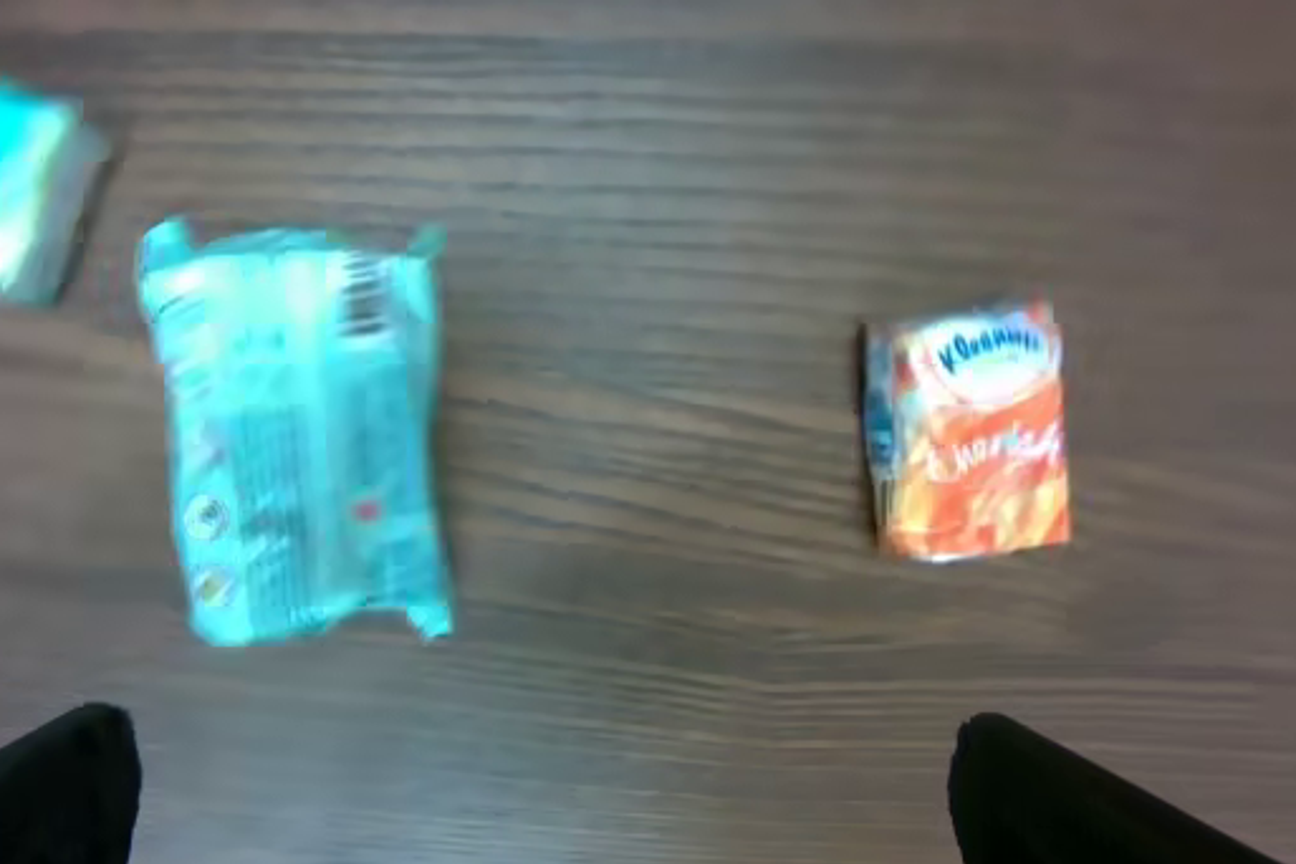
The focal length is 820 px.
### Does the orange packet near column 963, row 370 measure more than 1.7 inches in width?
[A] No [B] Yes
B

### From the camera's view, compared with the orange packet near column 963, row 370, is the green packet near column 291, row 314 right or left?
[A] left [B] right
A

